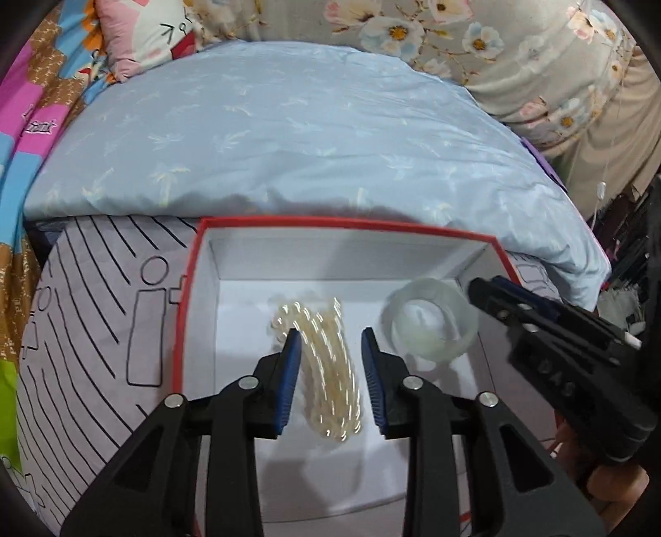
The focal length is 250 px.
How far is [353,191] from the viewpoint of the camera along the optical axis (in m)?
0.219

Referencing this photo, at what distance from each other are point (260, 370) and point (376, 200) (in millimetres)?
181

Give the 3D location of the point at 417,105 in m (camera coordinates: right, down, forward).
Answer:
(0.198, -0.373, 0.469)

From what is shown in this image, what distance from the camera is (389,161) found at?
261mm

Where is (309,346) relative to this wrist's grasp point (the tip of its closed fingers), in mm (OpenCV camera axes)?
(-12, 12, 19)

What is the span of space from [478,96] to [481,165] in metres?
0.708

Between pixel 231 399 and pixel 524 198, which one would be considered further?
pixel 524 198

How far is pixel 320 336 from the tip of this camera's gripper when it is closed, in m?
0.025

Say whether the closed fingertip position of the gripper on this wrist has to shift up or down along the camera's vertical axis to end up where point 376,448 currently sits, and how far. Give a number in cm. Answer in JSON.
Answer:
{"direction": "down", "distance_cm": 8.5}

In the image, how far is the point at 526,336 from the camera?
7.3 centimetres

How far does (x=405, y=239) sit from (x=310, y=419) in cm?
13.8

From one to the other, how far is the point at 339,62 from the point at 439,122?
1.313 ft

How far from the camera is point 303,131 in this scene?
270 millimetres

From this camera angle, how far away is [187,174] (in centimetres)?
19.3

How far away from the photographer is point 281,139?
251 mm

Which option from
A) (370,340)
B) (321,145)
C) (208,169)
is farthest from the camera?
(321,145)

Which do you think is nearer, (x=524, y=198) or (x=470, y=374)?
(x=470, y=374)

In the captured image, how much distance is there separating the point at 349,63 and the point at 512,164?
544mm

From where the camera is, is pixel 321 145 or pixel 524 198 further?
pixel 524 198

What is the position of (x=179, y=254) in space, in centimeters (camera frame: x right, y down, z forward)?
(-12.5, -1.2, 18.5)

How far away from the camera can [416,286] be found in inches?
8.36

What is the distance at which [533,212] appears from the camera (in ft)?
1.074

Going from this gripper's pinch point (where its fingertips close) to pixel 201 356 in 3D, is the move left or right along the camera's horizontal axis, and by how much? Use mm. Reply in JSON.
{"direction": "left", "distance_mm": 71}

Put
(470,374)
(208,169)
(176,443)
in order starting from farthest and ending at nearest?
1. (208,169)
2. (470,374)
3. (176,443)

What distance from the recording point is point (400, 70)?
0.630 metres

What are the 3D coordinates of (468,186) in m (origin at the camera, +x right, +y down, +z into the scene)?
(0.185, -0.111, 0.292)

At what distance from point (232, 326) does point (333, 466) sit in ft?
0.383
